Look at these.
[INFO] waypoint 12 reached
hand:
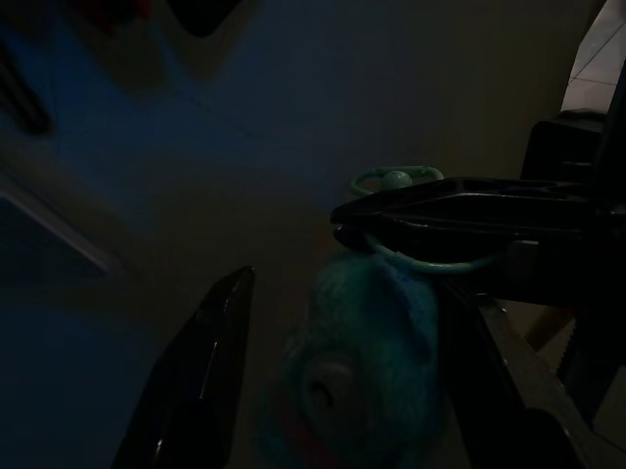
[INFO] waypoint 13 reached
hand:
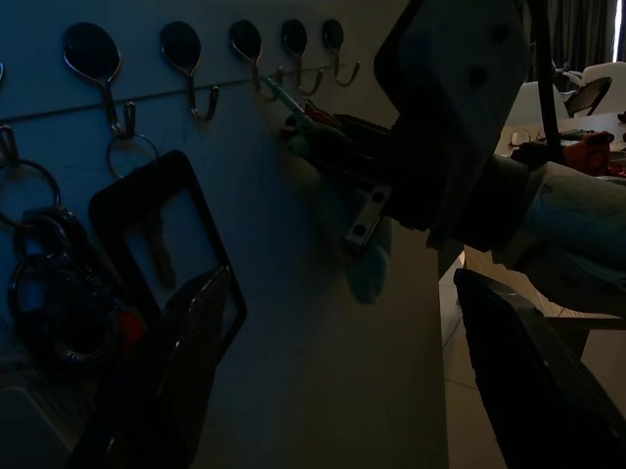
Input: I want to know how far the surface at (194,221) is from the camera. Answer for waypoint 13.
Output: 18.9 cm.
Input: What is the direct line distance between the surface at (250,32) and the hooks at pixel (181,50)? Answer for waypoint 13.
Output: 5.3 cm.
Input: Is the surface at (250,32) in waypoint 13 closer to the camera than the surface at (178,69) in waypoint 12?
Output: No.
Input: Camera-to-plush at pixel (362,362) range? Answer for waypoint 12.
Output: 9.0 cm.
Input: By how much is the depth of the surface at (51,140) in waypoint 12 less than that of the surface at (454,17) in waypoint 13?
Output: 2.4 cm.
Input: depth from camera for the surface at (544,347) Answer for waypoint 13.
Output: 7.2 cm.
